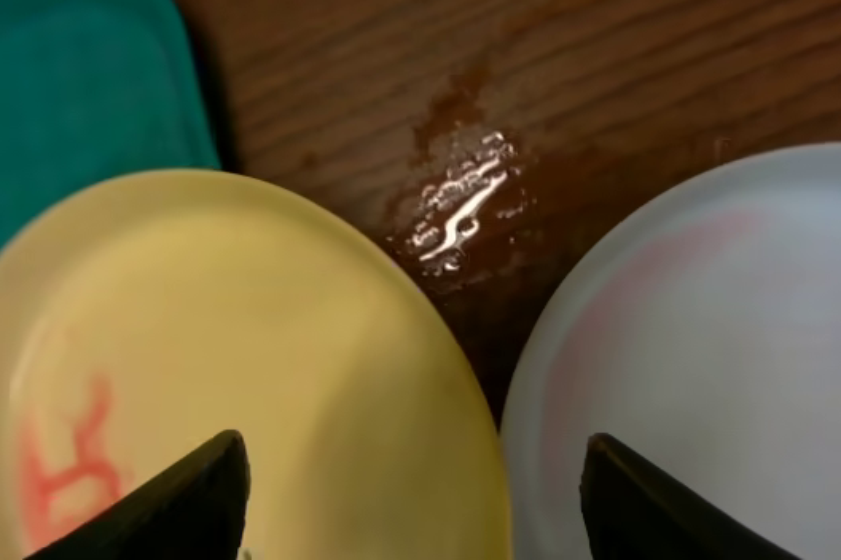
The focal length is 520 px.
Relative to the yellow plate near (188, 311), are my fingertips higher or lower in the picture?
Lower
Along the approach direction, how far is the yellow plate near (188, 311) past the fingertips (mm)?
Roughly 80 mm
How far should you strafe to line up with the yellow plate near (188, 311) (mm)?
76 mm to the left
